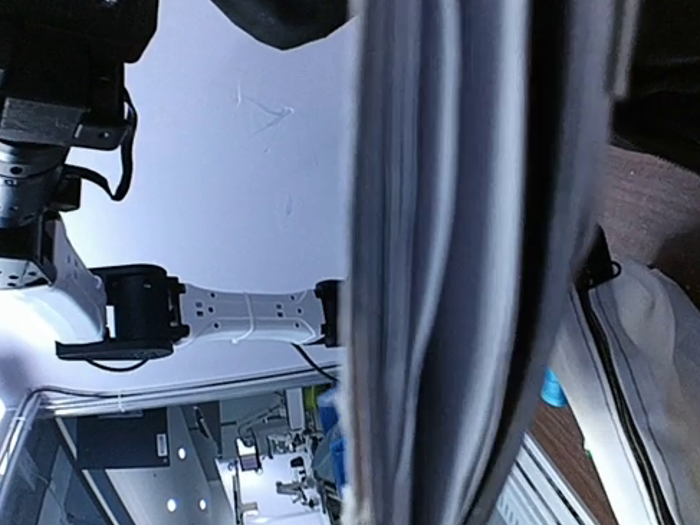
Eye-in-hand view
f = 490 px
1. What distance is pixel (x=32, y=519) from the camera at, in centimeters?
roughly 290.0 centimeters
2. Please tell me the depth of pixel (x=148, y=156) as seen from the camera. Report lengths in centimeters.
roughly 72.8 centimeters
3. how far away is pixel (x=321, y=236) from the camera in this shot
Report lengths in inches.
roughly 33.8 inches
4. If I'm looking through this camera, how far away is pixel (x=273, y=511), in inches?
roughly 146.2 inches
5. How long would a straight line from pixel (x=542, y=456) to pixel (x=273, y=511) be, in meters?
roughly 3.944 meters
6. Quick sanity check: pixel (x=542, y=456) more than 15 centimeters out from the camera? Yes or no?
yes
